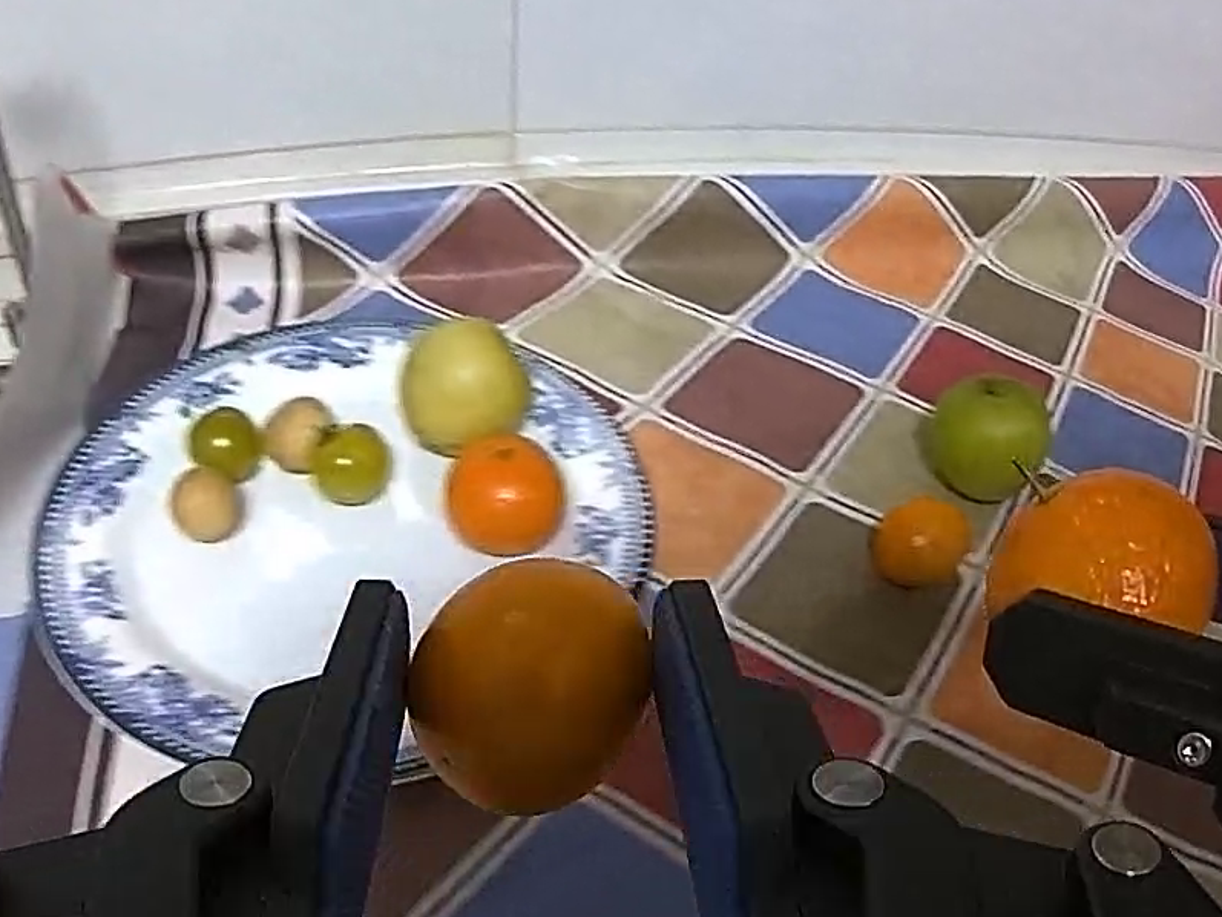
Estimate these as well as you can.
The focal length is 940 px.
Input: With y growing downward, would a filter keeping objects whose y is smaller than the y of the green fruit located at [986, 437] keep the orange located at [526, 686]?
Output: No
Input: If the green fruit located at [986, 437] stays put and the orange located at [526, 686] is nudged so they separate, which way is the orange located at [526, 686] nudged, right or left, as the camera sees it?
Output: Left
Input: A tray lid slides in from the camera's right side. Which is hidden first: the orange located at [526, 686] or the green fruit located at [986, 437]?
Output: The green fruit
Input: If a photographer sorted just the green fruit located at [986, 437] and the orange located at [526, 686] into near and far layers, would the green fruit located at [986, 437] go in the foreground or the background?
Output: The background
